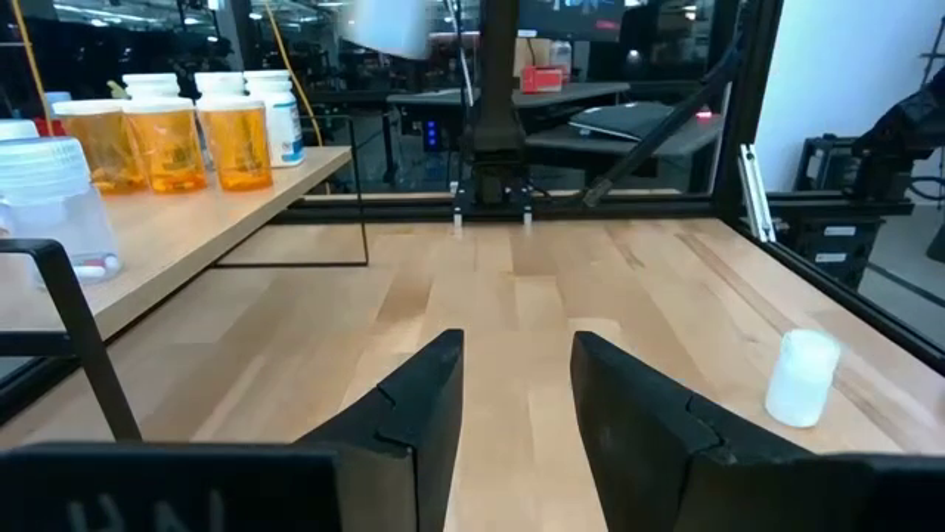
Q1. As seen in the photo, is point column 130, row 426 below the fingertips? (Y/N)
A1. Y

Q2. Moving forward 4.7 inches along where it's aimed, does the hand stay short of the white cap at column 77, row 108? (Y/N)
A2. Y

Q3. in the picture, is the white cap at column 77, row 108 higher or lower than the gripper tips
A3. higher

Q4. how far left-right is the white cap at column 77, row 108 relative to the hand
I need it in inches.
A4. left: 11.8 inches

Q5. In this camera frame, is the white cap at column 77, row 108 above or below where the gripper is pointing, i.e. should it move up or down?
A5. up

